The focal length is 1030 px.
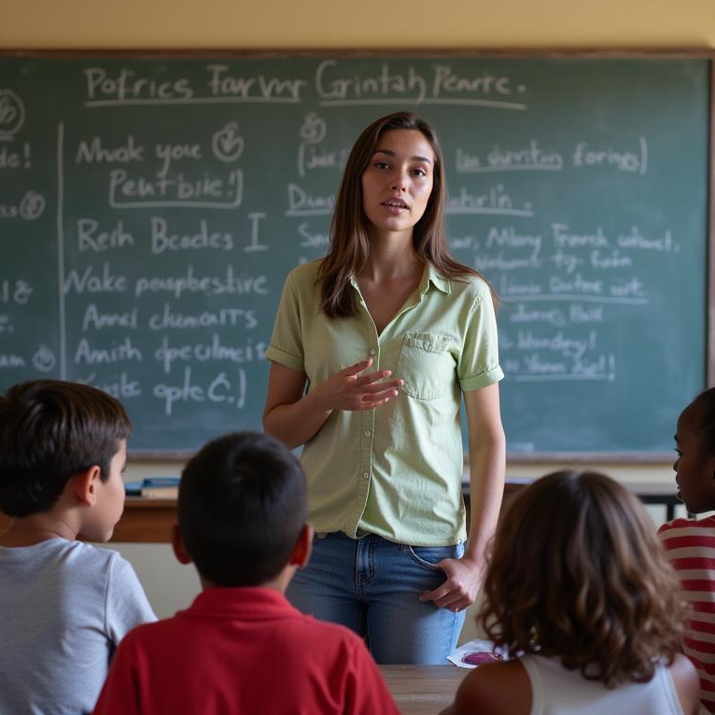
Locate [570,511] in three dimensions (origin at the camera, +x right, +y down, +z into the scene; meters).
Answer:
(0.27, 0.19, 1.29)

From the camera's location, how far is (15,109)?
380 centimetres

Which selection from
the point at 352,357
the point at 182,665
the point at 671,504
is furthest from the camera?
the point at 671,504

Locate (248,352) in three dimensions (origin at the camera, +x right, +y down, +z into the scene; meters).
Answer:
(-0.41, -0.02, 3.85)

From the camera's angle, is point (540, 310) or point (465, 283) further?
point (540, 310)

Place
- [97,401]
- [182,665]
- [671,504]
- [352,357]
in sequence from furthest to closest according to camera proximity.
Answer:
[671,504]
[352,357]
[97,401]
[182,665]

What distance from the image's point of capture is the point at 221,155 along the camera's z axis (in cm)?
382

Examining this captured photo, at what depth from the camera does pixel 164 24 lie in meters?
3.80

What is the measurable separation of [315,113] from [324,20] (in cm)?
34

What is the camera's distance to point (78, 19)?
3.80 metres

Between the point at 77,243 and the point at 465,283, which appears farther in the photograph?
the point at 77,243

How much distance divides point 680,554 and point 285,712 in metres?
0.74

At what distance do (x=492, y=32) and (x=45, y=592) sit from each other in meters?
2.99

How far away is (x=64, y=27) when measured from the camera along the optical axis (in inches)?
150

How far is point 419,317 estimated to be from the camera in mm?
1927

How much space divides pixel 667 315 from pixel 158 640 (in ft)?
9.89

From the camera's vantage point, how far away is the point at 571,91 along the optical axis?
12.5 ft

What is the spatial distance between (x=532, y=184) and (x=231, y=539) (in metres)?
2.85

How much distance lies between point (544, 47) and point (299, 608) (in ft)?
8.68

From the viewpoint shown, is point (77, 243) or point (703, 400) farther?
point (77, 243)

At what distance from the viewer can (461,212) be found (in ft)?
12.6

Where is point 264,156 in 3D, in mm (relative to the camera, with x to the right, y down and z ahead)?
(-344, -745, 3822)

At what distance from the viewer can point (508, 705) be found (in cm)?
126
